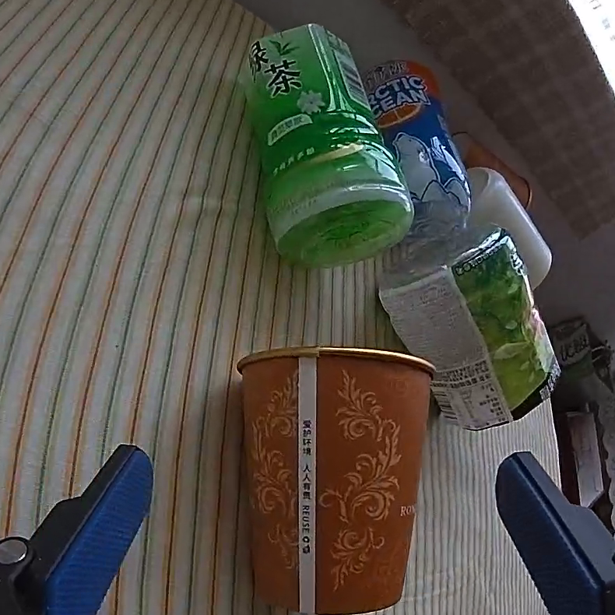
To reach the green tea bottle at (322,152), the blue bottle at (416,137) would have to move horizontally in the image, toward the left.
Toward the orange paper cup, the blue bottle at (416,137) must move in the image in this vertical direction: down.
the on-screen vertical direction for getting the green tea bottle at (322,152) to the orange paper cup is down
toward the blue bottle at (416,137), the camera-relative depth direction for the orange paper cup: farther
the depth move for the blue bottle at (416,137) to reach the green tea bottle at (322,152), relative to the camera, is closer
